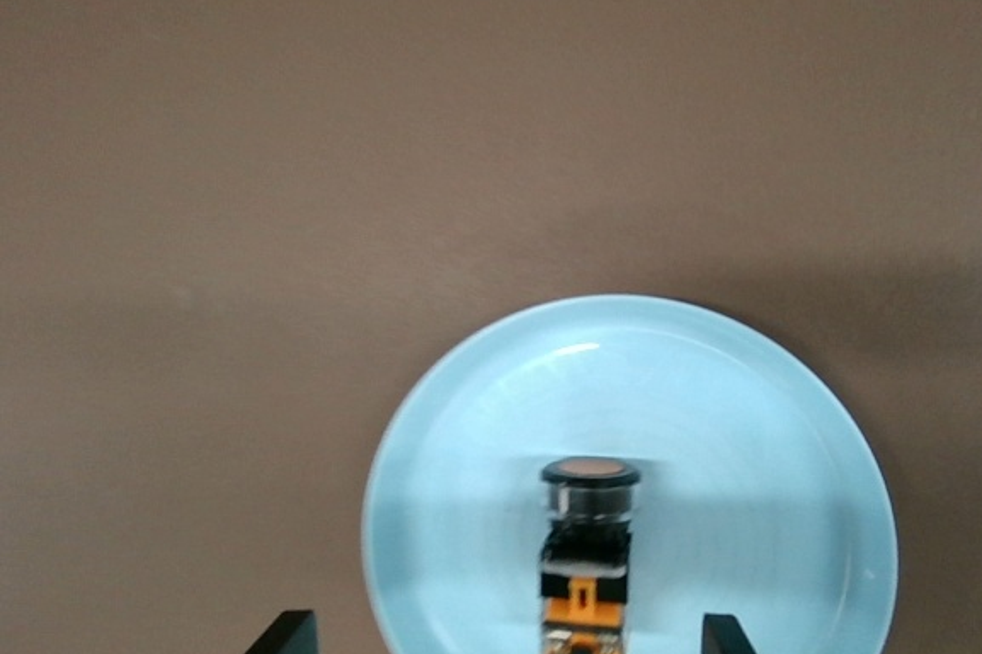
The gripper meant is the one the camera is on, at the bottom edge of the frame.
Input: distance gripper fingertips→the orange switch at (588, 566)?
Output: around 5.2 cm
